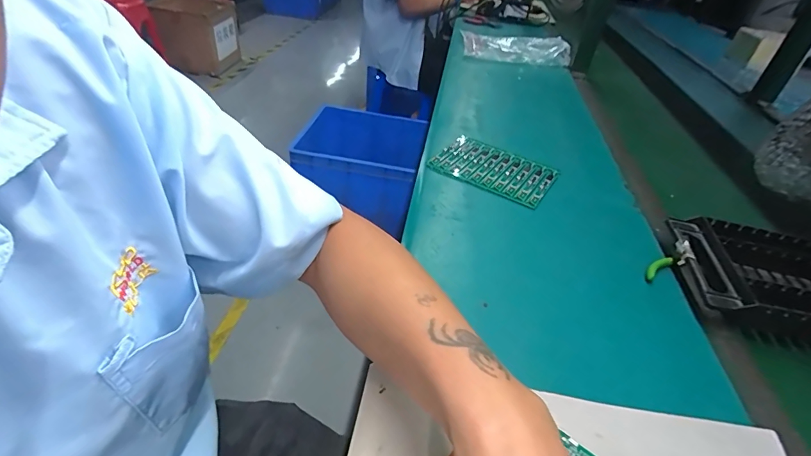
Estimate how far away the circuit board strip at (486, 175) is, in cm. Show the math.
Edge pixels: (442, 149), (548, 191)
True size ≈ 16.3 cm
Size in pixels = √((548 − 442)² + (191 − 149)²) = 114 px
Focal length ≈ 420 px
Depth = focal length × true size ÷ size in pixels = 420 × 16.3 ÷ 114 = 60.1 cm
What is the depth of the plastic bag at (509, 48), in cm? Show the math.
Edge pixels: (463, 45), (571, 52)
True size ≈ 28.4 cm
Size in pixels = √((571 − 463)² + (52 − 45)²) = 108 px
Depth = focal length × true size ÷ size in pixels = 420 × 28.4 ÷ 108 = 110.4 cm
